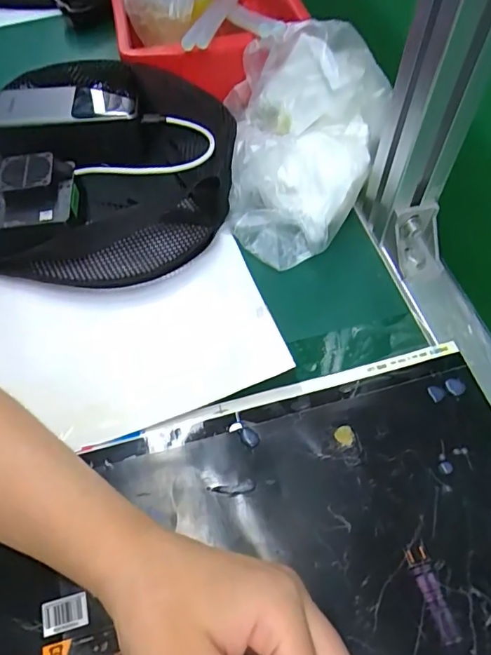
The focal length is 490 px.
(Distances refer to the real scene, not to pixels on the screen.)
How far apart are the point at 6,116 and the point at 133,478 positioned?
0.321 meters

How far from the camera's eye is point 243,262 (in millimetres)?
417

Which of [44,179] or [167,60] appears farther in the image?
[167,60]

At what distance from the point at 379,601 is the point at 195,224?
29.7cm

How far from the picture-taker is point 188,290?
0.409 meters

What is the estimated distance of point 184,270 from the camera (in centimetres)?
39.5

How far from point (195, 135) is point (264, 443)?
28.3 cm

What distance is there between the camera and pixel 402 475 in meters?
0.304

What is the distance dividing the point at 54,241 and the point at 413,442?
0.301 m

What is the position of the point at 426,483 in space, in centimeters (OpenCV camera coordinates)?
(11.1, 9.6, 30.1)

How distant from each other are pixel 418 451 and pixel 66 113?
386mm

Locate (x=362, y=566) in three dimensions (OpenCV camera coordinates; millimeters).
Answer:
(67, 136, 279)

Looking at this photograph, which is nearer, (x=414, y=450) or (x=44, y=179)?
(x=414, y=450)

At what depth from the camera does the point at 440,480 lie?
0.987 feet

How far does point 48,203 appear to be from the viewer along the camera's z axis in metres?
0.382

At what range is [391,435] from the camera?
31.7cm

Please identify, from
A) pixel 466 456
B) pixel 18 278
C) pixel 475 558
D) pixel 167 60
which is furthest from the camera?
pixel 167 60

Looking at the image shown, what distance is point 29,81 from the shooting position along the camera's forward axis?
1.474 ft

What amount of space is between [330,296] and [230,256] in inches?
3.51

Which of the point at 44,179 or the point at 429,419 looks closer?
the point at 429,419

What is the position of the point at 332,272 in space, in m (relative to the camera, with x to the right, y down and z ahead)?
(0.068, -0.043, 0.386)

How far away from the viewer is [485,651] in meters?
0.256

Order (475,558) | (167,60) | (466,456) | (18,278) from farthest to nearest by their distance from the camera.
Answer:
(167,60) → (18,278) → (466,456) → (475,558)
